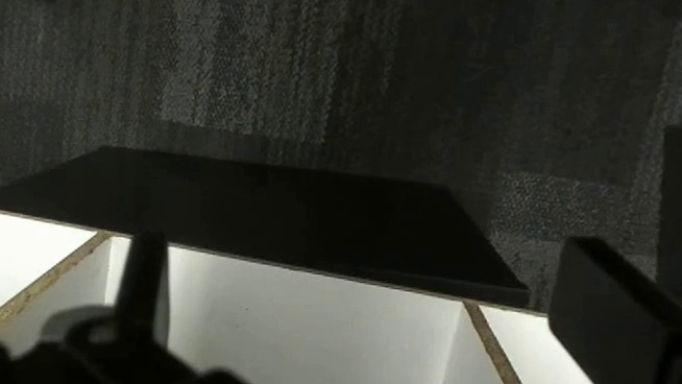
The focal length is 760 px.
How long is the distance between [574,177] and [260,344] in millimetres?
635

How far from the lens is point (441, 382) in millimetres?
629

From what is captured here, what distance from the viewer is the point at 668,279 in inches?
43.11

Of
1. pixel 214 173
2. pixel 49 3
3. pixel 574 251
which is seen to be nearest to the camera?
pixel 574 251

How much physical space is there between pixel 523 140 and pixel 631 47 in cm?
17.6

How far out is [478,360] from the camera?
531mm

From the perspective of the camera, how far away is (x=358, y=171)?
111.3cm

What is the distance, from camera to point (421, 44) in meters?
1.082

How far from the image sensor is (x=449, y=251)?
0.740 metres

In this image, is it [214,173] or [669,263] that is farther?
[669,263]

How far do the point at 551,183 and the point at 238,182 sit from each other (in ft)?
1.476

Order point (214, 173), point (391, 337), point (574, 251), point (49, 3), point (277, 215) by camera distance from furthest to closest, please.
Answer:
point (49, 3) → point (214, 173) → point (277, 215) → point (391, 337) → point (574, 251)

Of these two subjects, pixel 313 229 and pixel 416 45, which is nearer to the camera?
pixel 313 229

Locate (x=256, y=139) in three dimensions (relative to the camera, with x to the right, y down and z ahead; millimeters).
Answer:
(-122, -76, 1103)

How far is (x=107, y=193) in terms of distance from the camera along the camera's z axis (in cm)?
79.7

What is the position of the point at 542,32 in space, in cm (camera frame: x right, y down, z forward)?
(26.1, -21.1, 108.1)

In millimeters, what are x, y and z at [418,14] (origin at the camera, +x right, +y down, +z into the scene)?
(100, -238, 1075)

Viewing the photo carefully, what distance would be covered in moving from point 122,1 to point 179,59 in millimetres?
114

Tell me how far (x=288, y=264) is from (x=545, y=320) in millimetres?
204

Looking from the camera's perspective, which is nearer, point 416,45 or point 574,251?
point 574,251

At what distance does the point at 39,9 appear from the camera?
1.067 m

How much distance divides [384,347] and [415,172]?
512 millimetres

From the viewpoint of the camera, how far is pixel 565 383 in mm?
634
